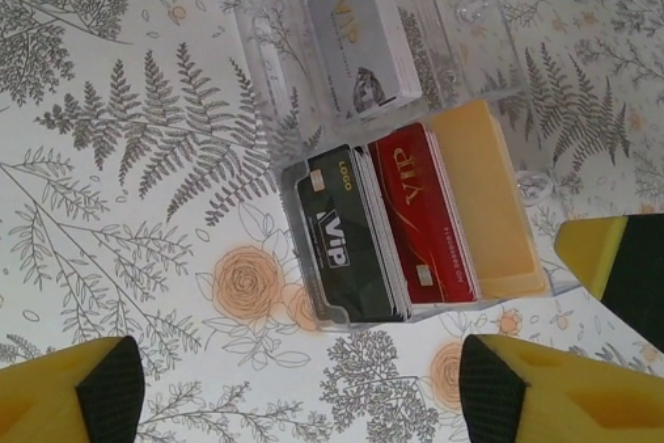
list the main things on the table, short clear holder, stacks of cards, patterned table covering
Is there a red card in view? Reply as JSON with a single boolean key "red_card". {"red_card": true}
How long is a straight line from the fingertips to the credit cards at pixel column 338, row 252? ~17.8cm.
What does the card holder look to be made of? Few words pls clear plastic
